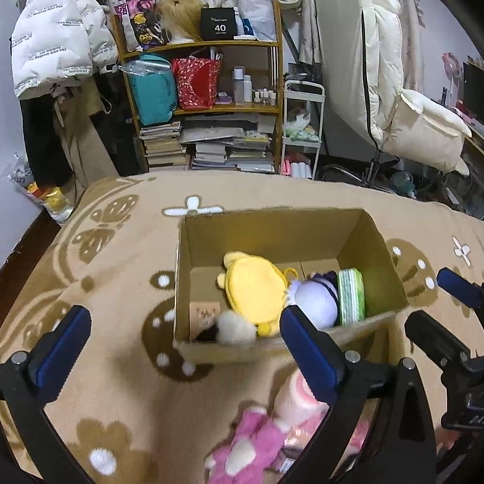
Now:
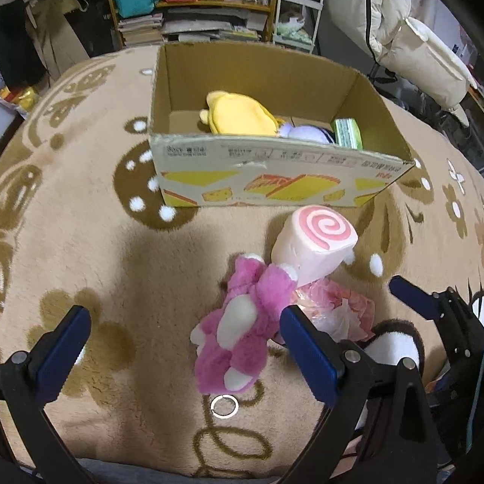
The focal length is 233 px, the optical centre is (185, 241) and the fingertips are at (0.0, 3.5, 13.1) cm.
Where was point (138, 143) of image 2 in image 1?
[162, 300]
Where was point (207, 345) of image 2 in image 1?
[217, 470]
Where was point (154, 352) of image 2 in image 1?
[174, 473]
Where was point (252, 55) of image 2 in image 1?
[264, 220]
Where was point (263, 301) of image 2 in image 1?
[260, 447]
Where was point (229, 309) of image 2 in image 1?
[236, 447]
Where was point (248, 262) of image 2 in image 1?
[252, 415]
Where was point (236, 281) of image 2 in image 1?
[242, 428]
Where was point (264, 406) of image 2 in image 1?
out of view
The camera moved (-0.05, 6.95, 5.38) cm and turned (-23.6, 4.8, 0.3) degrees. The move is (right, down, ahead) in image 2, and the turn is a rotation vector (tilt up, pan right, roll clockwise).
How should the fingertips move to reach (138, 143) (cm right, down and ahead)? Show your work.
In image 1: (162, 300)
Lens distortion: too large to triangulate
Estimated depth ≈ 26.2 cm
Right of the camera ≈ -5.8 cm
Down from the camera ≈ -12.0 cm
From the fingertips = (right, down, depth) - fingertips = (-5.8, -12.0, 26.2) - (0.0, 3.5, 13.1) = (-5.8, -15.5, 13.1) cm
If I closed now, would that point be between the fingertips? no
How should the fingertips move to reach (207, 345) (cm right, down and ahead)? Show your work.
In image 1: (217, 470)
Lens distortion: too large to triangulate
Estimated depth ≈ 16.8 cm
Right of the camera ≈ 1.7 cm
Down from the camera ≈ 8.1 cm
From the fingertips = (right, down, depth) - fingertips = (1.7, 8.1, 16.8) - (0.0, 3.5, 13.1) = (1.7, 4.6, 3.7) cm
If I closed now, would that point be between the fingertips? no
